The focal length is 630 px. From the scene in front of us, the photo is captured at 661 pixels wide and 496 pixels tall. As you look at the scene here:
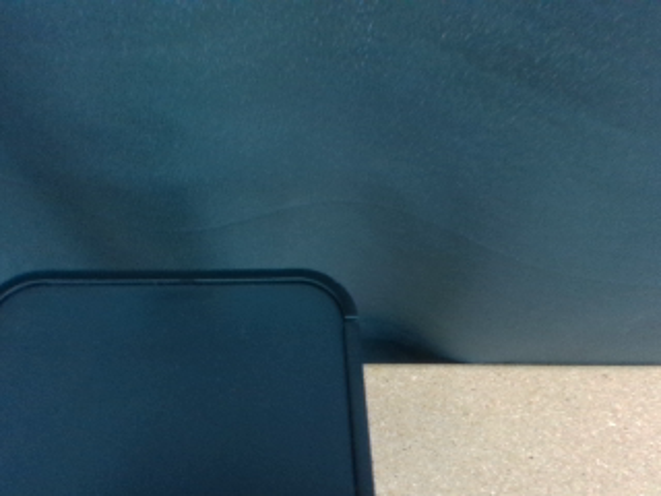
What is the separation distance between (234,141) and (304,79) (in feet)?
0.163

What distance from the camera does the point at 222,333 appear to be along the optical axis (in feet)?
0.651

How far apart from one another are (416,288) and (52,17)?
28.4 cm

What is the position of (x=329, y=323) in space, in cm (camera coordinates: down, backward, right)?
(2.5, -20.4, -0.4)

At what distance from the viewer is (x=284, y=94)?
0.917ft

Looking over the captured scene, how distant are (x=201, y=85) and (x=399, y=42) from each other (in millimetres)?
85

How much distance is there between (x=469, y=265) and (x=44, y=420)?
272 mm

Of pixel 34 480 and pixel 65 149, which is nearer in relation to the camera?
pixel 34 480

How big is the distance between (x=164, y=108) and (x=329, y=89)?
72 millimetres

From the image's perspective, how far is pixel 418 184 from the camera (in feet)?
1.105

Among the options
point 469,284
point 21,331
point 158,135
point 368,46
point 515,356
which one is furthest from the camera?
point 515,356

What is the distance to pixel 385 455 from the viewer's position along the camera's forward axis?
0.487 meters

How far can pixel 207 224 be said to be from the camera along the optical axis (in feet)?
1.180

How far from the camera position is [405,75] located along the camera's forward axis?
0.889 feet

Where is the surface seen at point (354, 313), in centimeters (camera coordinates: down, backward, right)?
(2.2, -20.8, 0.4)

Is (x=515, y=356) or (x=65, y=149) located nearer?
(x=65, y=149)

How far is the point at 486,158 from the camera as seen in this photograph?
0.995ft

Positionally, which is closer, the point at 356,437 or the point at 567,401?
the point at 356,437

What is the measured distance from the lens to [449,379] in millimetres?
523

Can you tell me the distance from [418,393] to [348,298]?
1.066 ft

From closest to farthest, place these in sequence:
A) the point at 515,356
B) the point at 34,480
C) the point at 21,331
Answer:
1. the point at 34,480
2. the point at 21,331
3. the point at 515,356

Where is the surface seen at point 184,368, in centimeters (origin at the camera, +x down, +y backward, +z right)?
(3.7, -19.1, -4.7)

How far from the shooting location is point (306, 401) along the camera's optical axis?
18.9 centimetres
